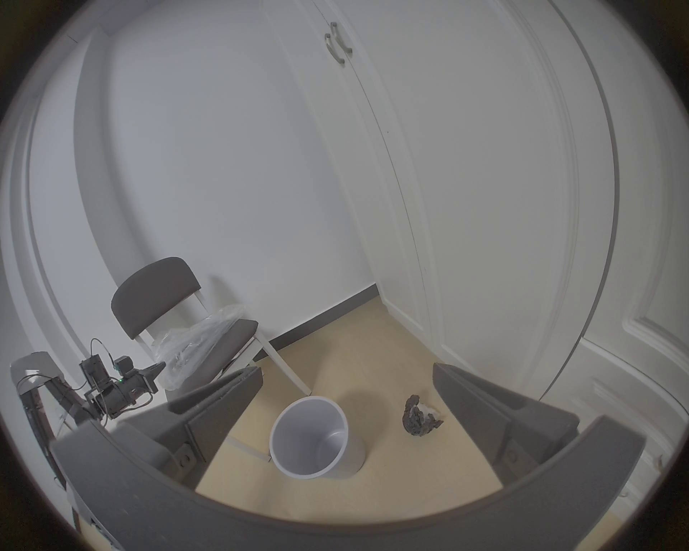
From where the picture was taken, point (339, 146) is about 558 millimetres away.
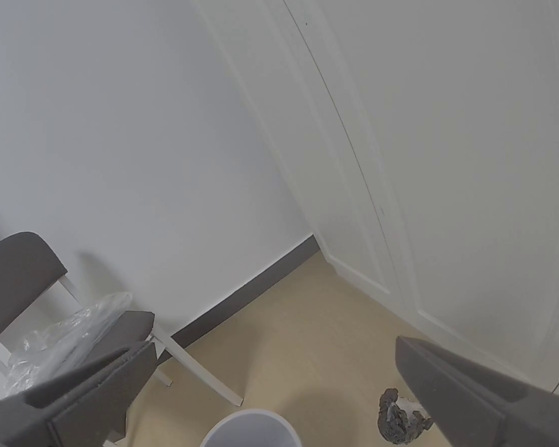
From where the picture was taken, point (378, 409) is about 545 millimetres away.
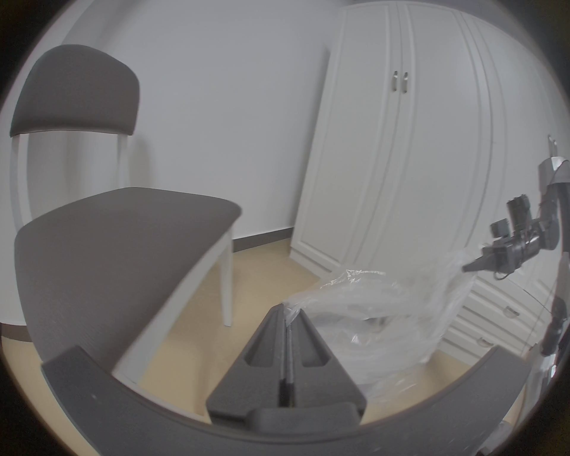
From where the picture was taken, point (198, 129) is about 523 millimetres away.
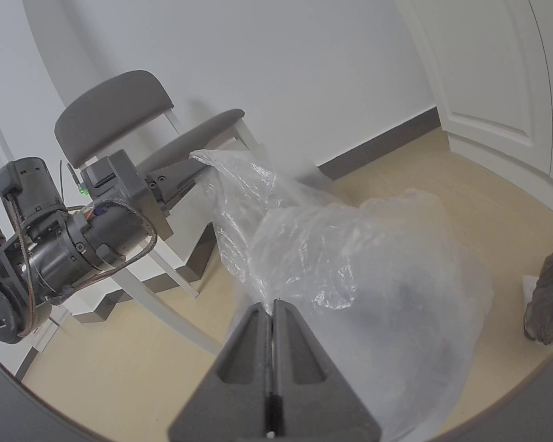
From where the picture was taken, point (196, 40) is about 558 millimetres away.
